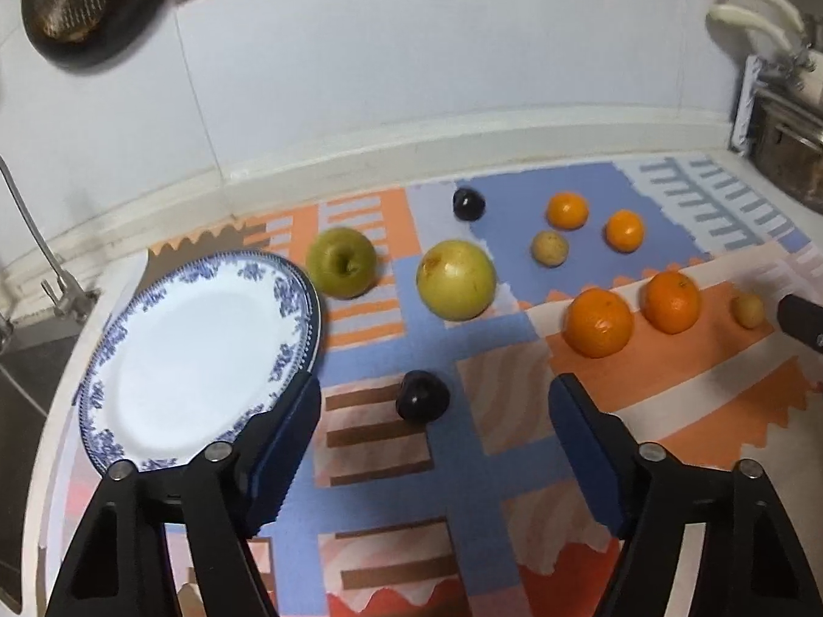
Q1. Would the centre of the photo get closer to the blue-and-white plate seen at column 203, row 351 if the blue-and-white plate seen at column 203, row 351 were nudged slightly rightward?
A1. yes

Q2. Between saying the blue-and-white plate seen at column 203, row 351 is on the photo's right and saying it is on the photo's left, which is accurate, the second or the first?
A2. the second

